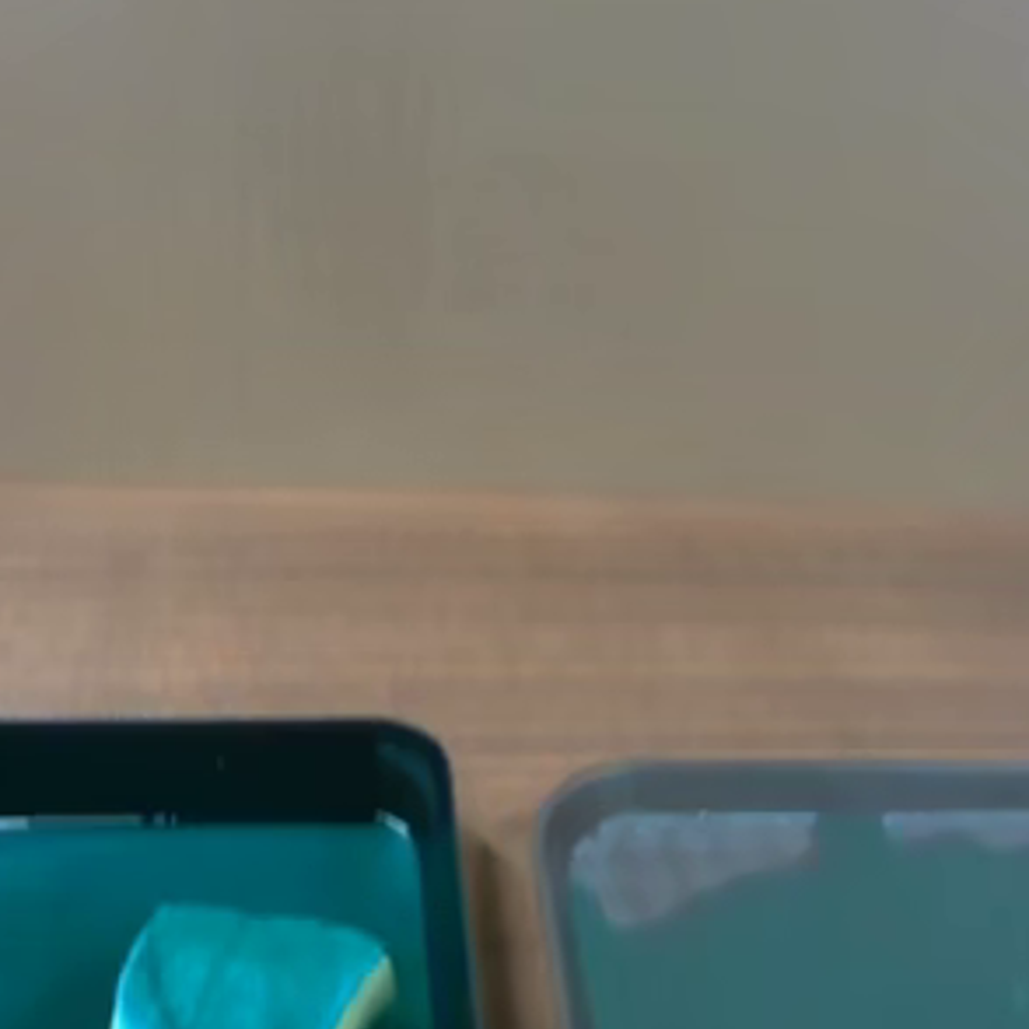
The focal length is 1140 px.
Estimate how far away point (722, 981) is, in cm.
34.6
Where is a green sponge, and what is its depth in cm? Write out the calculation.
Location: (253, 995)
Endpoints: (113, 1015), (379, 1015)
Apparent size = 379 - 113 = 266 px
True size ≈ 6.8 cm
Distance from the camera = focal length * true size / apparent size = 1140 * 6.8 / 266 = 29.1 cm
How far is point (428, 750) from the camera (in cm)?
37.4
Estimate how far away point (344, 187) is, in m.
0.57
